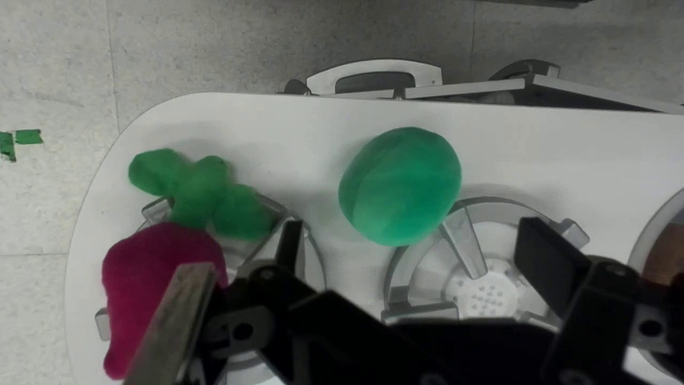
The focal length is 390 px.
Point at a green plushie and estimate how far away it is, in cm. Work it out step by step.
Location: (399, 183)
Opposite edges: (364, 234), (439, 134)
Size in pixels = √((439 − 364)² + (234 − 134)²) = 125 px
Physical size ≈ 7.0 cm
Distance = focal length × physical size ÷ size in pixels = 390 × 7.0 ÷ 125 = 21.8 cm
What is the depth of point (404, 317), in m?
0.25
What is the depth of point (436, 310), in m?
0.25
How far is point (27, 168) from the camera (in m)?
0.71
